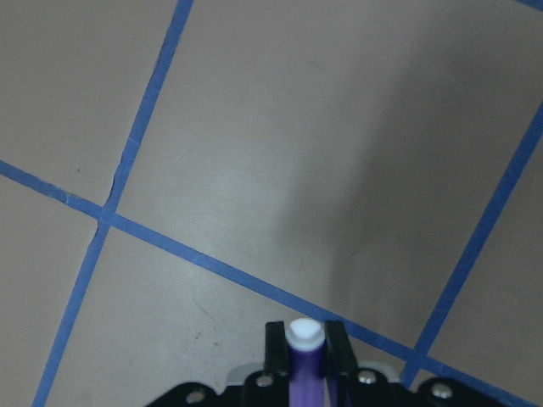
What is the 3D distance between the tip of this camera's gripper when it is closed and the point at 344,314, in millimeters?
126

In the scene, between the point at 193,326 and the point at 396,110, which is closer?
the point at 396,110

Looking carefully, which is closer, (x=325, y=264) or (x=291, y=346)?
(x=291, y=346)

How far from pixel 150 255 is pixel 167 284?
0.081 feet

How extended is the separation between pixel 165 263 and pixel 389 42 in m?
0.21

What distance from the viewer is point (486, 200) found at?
25.8cm

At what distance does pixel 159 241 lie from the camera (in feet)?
0.94

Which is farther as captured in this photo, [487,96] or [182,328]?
[182,328]

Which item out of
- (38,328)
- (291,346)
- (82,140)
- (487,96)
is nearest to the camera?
(291,346)

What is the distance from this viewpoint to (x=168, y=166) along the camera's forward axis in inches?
10.94

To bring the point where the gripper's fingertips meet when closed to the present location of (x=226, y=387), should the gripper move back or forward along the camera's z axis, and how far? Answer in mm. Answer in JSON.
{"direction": "back", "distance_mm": 51}

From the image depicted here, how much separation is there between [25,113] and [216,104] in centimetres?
14.1

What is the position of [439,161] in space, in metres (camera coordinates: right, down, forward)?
(0.108, -0.029, 0.258)

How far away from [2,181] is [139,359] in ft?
0.55

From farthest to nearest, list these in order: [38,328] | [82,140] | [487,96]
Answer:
[38,328] > [82,140] > [487,96]

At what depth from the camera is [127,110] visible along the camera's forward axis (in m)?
0.28

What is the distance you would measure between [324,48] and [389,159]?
0.08 metres

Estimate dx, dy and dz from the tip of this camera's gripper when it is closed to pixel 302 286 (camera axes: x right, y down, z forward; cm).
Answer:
(0.8, 0.0, 11.9)

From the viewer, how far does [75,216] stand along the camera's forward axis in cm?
29.0

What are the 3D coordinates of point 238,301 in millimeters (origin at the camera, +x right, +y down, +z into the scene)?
(-25, 70, 286)

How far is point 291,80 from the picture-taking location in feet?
0.86

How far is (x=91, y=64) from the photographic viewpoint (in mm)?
274

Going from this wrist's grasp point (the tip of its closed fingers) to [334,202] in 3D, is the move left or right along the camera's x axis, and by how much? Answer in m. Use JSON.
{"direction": "right", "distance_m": 0.029}

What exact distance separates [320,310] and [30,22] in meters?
0.29

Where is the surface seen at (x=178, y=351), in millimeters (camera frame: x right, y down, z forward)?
(-72, 110, 296)

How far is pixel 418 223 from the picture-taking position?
265mm

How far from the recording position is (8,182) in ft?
0.96
